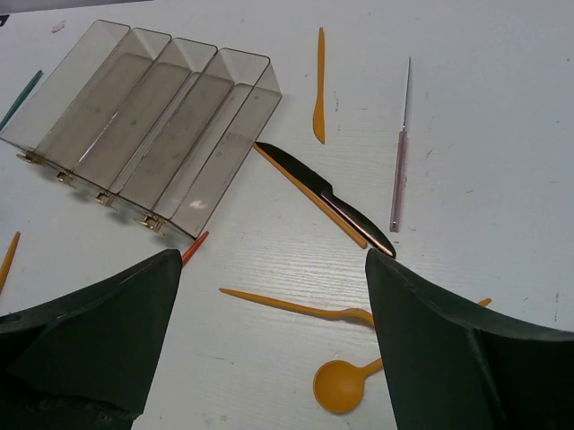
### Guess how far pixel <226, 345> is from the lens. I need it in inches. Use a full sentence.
Looking through the camera, pixel <226, 345> is about 13.7 in away.

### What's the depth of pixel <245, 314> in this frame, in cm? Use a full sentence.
Measured from the camera, pixel <245, 314> is 35.6 cm away.

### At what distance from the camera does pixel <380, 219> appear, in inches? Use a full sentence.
The z-distance from the camera to pixel <380, 219> is 14.4 in.

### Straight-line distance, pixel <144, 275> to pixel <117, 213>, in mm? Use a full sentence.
Measured in 3D, the distance from pixel <144, 275> to pixel <117, 213> is 376 mm.

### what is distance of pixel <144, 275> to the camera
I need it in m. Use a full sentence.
The estimated depth of pixel <144, 275> from the camera is 0.114 m.

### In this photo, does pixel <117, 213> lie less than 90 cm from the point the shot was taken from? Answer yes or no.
Yes.

